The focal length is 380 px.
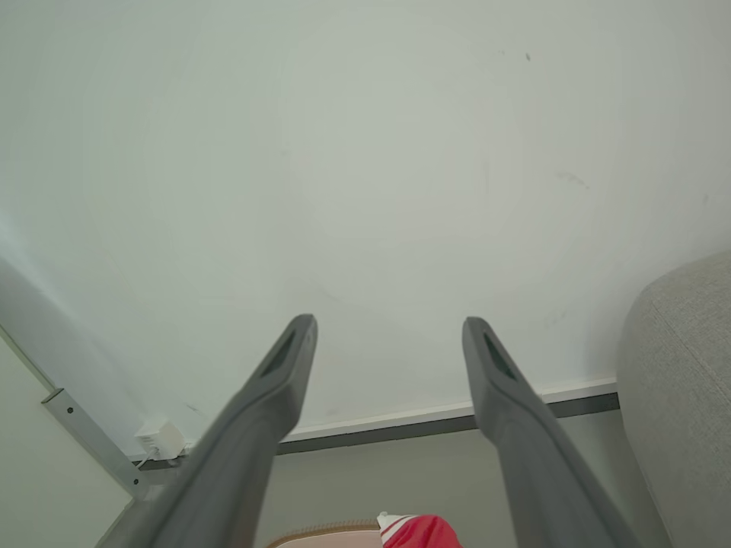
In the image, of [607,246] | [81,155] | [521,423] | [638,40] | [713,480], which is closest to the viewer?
[521,423]

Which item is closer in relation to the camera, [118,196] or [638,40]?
[638,40]

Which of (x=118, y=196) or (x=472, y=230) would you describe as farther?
(x=118, y=196)

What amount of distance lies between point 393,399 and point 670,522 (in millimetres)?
496

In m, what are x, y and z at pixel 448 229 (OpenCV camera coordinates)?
(0.126, -0.068, 0.573)

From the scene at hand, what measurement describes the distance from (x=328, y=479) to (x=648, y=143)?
818 millimetres

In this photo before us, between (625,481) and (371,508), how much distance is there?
435 mm

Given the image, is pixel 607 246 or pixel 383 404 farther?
pixel 383 404

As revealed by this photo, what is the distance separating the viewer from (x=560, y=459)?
61 millimetres

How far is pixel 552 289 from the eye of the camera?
1.868ft

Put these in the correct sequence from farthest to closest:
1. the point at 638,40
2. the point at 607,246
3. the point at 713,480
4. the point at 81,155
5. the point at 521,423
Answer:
1. the point at 81,155
2. the point at 607,246
3. the point at 638,40
4. the point at 713,480
5. the point at 521,423

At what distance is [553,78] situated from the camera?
45.9 cm

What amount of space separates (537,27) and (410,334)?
18.96 inches

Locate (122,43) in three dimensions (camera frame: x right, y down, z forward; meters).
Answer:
(-0.355, -0.337, 0.576)

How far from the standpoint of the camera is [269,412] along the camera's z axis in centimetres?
7.9

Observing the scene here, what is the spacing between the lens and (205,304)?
755 millimetres

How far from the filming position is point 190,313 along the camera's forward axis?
0.775m

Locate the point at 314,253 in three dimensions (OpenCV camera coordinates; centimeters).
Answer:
(-8.8, -3.3, 64.7)

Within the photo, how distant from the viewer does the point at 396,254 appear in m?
0.612

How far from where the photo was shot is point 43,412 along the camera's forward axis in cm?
74.8

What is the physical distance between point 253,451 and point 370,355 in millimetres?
653

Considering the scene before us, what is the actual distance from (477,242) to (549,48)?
26.1 centimetres

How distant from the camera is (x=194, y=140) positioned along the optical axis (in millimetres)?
617
